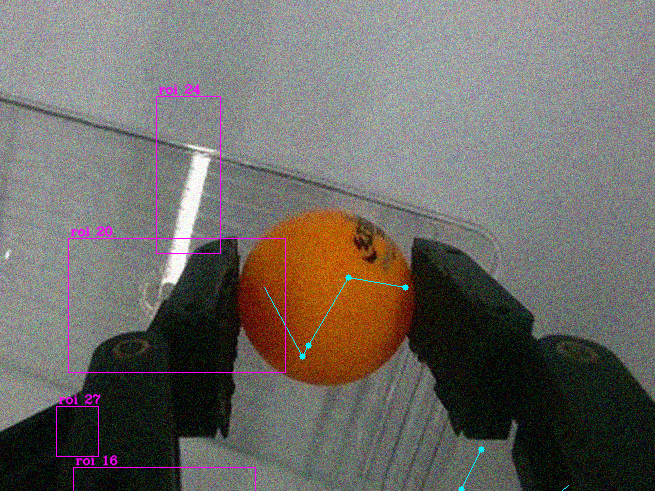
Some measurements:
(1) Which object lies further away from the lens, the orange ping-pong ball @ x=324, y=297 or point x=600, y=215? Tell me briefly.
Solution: Point x=600, y=215, I'd say.
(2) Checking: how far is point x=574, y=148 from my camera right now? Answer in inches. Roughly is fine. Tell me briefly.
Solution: Around 8 inches.
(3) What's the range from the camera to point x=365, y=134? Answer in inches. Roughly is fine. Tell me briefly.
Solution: Depth: 8 inches.
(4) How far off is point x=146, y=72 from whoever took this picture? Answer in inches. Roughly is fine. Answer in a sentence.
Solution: The depth is 9 inches.
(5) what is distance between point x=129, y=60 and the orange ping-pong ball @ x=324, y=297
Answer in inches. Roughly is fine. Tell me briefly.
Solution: approx 8 inches
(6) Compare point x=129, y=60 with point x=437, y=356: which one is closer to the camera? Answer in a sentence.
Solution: The nearer one is point x=437, y=356.
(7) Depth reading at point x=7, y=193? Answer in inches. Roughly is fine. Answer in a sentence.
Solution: I'd estimate 9 inches.
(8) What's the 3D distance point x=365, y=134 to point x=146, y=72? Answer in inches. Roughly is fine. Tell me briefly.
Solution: About 5 inches apart.
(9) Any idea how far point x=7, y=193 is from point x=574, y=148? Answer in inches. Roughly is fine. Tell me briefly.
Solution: Close to 11 inches.
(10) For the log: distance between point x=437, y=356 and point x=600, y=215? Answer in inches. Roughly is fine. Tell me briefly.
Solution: Close to 7 inches.
